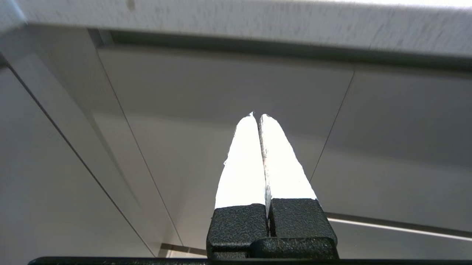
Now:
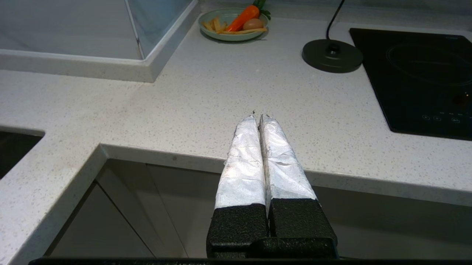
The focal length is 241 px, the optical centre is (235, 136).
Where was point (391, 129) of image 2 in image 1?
out of view
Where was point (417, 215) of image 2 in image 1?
out of view
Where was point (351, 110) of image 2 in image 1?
out of view
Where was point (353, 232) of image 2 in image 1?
[411, 171]
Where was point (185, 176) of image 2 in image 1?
[156, 66]
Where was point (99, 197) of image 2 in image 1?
[14, 94]
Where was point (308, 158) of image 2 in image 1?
out of view
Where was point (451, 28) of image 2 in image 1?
out of view
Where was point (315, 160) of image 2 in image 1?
out of view
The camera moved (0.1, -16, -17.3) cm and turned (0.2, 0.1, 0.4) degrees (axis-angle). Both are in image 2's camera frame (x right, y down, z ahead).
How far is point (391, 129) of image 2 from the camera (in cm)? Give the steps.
Match in image 1: out of view, so can't triangulate
Depth by eye ≈ 41.6 cm
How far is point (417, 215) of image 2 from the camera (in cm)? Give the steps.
Match in image 1: out of view, so can't triangulate
Depth by eye ≈ 43.5 cm
